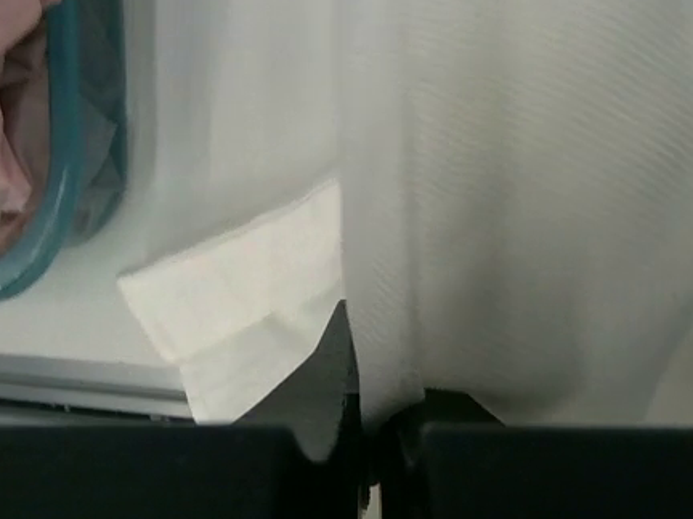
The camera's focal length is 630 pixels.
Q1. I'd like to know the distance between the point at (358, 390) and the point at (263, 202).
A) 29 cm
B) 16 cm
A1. A

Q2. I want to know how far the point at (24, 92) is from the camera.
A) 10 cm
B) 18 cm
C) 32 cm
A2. C

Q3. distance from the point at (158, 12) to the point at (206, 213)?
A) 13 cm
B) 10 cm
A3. A

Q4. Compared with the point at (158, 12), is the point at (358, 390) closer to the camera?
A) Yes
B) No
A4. A

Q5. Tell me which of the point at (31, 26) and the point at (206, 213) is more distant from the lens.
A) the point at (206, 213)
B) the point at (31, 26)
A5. A

